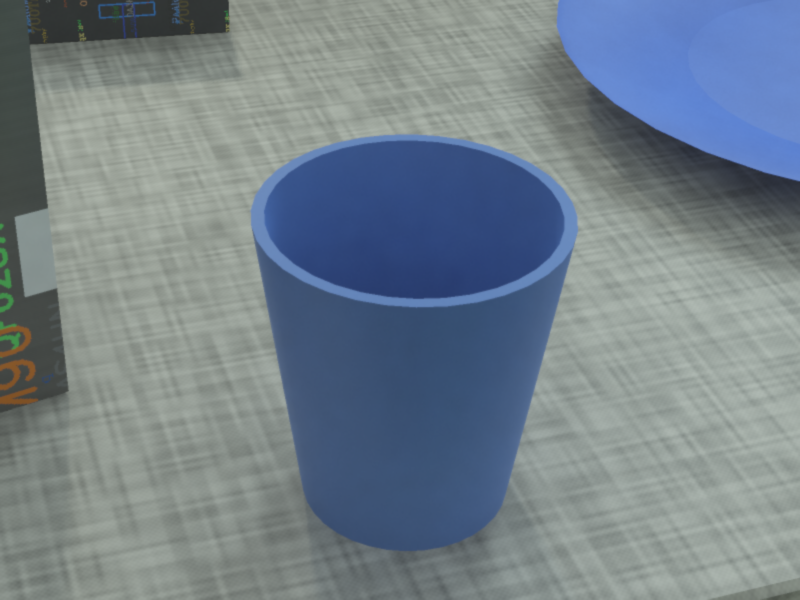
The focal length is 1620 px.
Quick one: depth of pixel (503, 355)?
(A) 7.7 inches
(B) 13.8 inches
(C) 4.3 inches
(B) 13.8 inches
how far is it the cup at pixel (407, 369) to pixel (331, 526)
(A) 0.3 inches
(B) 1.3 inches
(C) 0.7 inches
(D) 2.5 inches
(D) 2.5 inches
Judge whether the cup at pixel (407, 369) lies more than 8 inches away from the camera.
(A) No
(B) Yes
(B) Yes
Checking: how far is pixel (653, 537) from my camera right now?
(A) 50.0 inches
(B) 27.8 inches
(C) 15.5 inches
(C) 15.5 inches
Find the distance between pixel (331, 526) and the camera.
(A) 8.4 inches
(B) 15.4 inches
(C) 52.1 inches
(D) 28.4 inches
(B) 15.4 inches
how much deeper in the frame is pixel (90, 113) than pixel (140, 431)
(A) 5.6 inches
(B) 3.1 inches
(A) 5.6 inches
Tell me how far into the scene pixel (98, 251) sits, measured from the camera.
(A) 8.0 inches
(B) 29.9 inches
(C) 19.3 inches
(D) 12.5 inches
(C) 19.3 inches
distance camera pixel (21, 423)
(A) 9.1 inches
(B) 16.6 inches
(B) 16.6 inches
